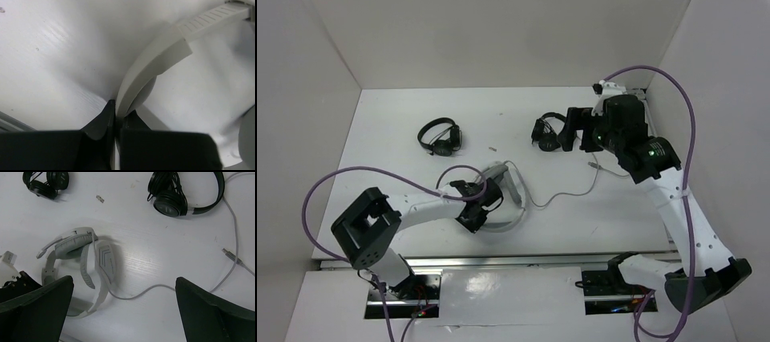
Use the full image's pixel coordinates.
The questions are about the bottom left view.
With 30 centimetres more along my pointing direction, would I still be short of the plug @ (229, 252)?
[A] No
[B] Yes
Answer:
[A] No
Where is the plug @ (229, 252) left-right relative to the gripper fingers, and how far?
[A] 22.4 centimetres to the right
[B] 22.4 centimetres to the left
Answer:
[A] 22.4 centimetres to the right
